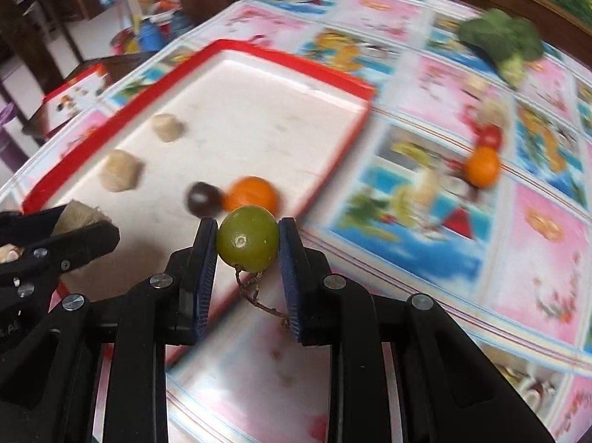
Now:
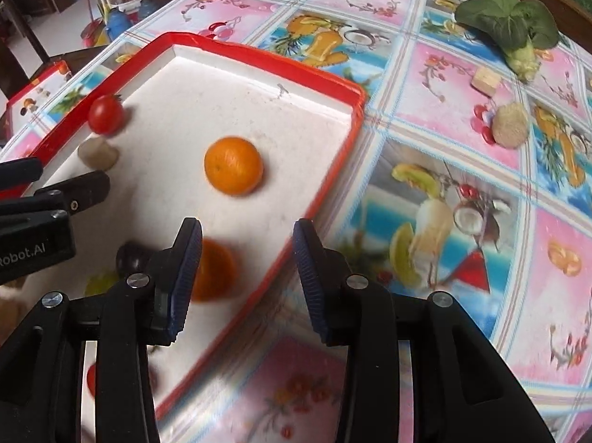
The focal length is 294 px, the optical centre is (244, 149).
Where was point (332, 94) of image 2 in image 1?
[350, 91]
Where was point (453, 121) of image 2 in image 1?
[444, 115]
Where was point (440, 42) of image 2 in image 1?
[439, 56]
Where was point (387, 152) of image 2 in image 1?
[390, 134]
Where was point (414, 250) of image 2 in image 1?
[410, 201]
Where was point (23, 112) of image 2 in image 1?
[59, 107]
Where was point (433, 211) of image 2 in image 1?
[426, 175]
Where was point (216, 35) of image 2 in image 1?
[258, 44]
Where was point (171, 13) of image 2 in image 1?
[218, 24]
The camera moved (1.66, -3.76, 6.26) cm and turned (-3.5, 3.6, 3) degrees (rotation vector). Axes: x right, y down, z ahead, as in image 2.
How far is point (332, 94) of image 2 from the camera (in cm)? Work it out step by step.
Same point in image 1: (350, 91)
Lens distortion: too large to triangulate
Estimated depth ≈ 20.0 cm
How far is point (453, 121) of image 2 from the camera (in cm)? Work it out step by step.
Same point in image 1: (444, 115)
Lens distortion: too large to triangulate
Estimated depth ≈ 19.0 cm
